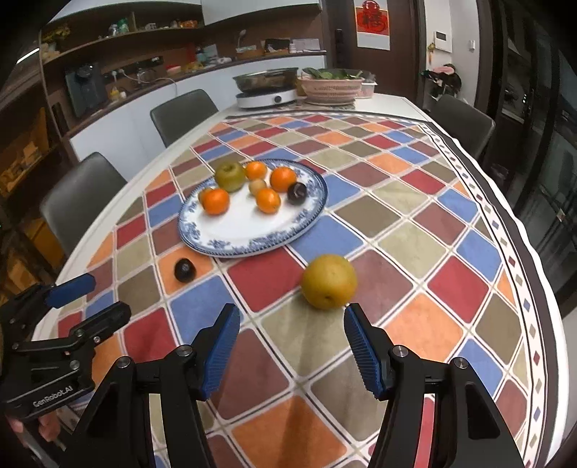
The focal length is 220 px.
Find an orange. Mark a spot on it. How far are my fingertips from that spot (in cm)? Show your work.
Where the fingertips would meet: pixel (293, 309), depth ~ 12.9 cm
Orange: pixel (216, 201), depth ~ 27.6 cm
Ahead = object depth - fingertip depth = 27.6 - 12.9 = 14.7 cm
Right of the fingertips ~ -10.0 cm
Down from the fingertips ~ -9.8 cm
Distance = sqrt(ahead**2 + right**2 + down**2) = sqrt(14.7**2 + (-10.0)**2 + (-9.8)**2) = 20.3 cm
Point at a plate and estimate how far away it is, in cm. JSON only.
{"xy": [252, 241], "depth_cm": 24.8}
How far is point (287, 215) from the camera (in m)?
0.280
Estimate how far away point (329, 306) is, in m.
0.177
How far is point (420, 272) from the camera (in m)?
0.208
